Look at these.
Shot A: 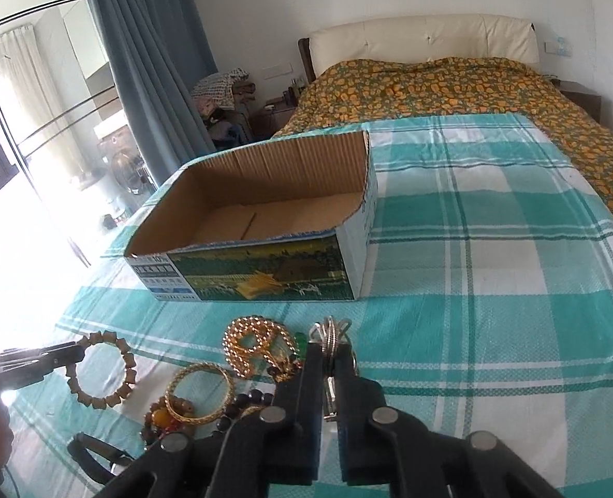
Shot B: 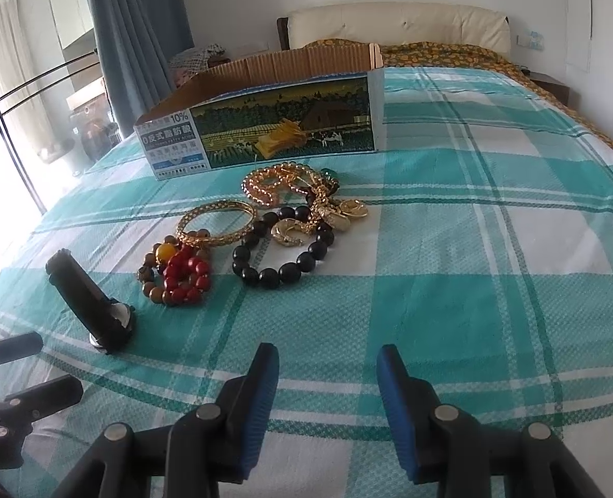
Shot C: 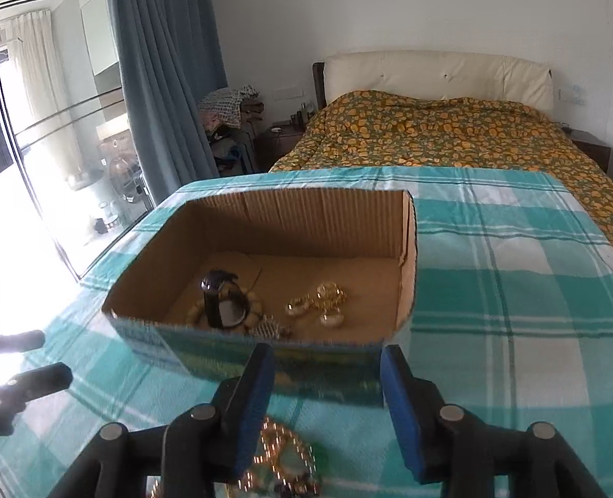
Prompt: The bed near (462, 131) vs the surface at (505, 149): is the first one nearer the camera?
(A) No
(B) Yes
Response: A

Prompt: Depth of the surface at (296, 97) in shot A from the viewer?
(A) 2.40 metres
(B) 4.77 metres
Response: A

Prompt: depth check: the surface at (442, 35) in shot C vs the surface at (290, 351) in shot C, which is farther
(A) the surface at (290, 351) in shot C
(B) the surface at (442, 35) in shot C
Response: B

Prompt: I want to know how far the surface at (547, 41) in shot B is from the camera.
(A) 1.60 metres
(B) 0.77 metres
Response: A

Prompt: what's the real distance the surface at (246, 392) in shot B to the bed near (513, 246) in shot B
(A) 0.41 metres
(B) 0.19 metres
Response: B

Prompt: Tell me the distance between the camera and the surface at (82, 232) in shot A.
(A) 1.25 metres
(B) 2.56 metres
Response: B

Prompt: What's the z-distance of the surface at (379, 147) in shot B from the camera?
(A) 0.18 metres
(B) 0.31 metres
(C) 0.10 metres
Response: B

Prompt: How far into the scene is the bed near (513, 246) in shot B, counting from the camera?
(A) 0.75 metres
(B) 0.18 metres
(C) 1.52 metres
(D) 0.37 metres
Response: B

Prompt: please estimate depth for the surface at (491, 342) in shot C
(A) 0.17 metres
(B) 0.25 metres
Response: B

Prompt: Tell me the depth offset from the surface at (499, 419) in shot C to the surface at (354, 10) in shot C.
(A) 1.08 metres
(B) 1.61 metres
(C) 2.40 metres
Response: B

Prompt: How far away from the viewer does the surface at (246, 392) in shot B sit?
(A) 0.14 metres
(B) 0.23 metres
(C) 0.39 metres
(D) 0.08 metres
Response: D

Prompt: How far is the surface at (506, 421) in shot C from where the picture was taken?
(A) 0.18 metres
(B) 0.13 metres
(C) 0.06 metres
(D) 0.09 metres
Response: A

